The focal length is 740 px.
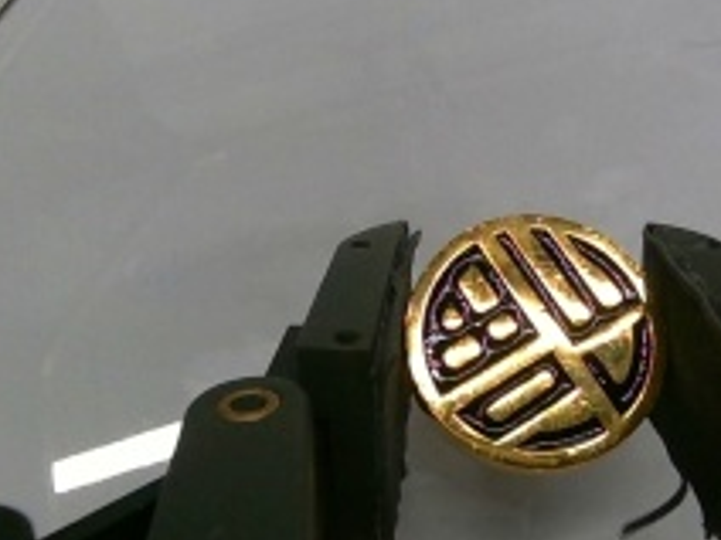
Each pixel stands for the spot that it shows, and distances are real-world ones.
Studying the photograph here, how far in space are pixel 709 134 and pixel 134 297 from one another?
12.1 centimetres

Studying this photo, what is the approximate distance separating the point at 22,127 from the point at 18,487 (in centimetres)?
7.4

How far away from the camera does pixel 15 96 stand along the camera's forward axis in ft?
0.551

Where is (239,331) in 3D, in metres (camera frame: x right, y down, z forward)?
(-0.022, 0.011, 0.143)

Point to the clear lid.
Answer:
(253, 56)

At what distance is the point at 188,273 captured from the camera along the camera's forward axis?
14.8cm

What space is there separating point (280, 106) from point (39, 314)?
0.204 ft

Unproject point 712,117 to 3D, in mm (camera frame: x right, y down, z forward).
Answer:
(76, -33, 149)

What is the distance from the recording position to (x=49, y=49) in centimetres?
17.2

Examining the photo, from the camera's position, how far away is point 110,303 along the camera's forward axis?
148mm

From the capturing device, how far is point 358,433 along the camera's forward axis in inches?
3.07

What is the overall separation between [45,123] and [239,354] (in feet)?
0.223

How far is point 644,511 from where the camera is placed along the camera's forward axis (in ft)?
0.411

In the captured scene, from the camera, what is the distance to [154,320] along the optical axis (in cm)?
14.5

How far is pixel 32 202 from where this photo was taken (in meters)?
0.157
